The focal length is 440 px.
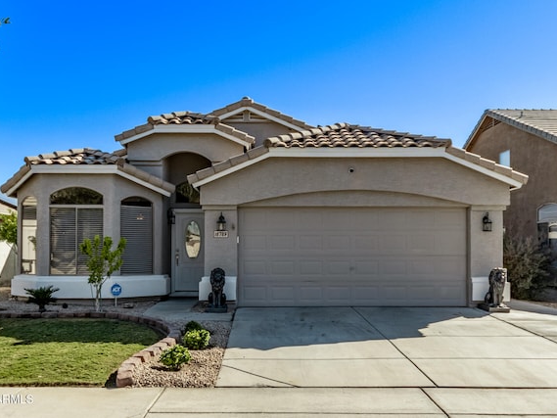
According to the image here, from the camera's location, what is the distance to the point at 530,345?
7.22m

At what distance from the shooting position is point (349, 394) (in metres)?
5.15

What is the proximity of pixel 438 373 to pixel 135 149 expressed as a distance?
32.2 feet

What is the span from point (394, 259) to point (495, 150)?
1057 centimetres

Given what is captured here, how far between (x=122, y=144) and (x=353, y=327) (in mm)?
8191

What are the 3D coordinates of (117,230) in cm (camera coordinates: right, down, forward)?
(-404, 54, 1099)

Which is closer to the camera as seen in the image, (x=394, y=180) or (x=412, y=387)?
(x=412, y=387)

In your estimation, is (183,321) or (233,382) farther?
(183,321)

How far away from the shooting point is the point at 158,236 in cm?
1147

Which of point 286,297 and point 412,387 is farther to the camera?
point 286,297

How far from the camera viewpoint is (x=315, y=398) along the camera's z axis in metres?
4.99

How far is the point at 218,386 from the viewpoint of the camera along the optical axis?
5.36 meters

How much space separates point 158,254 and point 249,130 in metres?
5.67

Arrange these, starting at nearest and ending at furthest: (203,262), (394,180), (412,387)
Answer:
(412,387)
(394,180)
(203,262)

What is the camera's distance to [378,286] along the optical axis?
10407 mm

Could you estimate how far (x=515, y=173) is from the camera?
1010 cm

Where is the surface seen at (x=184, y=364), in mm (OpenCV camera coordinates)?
(-1293, 2139, 6011)

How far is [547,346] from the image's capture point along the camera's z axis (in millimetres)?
7176

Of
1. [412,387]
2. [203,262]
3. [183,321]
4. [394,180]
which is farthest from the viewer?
[203,262]

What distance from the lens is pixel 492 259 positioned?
10354 mm

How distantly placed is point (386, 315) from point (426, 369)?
343 cm

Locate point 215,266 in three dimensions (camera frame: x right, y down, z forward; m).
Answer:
(-1.46, 1.34, 10.17)

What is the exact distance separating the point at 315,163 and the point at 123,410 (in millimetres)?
6889
